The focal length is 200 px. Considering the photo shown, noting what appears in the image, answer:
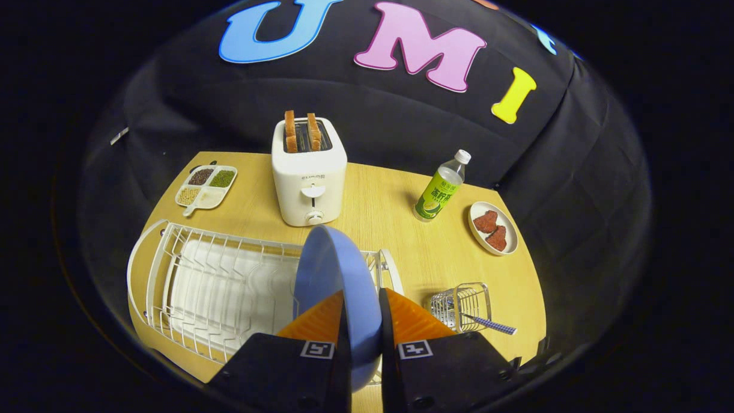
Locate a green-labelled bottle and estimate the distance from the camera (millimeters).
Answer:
(440,186), 391 millimeters

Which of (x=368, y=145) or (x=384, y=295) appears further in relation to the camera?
(x=368, y=145)

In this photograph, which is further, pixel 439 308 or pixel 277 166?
pixel 439 308

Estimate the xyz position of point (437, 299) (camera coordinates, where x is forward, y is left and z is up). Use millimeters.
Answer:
(302, -127, -192)

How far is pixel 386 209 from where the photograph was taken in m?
0.472

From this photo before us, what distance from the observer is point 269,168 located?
0.473m

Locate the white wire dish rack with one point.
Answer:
(220,282)

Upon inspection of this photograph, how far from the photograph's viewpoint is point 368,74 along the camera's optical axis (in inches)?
16.37

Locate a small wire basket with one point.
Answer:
(461,303)

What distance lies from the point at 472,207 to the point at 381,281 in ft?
1.316

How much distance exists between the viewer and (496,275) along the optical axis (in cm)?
39.3

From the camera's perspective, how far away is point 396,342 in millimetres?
70

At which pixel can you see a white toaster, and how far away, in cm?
(309, 174), 28.2 cm

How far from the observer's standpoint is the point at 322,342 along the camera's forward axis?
0.064 meters

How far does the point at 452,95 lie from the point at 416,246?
20.99 inches

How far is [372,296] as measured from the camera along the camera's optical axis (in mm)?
107

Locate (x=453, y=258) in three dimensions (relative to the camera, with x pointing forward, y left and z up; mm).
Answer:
(412, -202, -137)

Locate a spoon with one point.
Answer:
[490, 324]

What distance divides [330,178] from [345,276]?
21.7cm

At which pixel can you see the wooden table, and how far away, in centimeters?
(387, 192), 51.6 centimeters

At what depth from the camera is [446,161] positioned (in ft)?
2.359

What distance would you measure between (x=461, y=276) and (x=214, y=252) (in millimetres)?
515
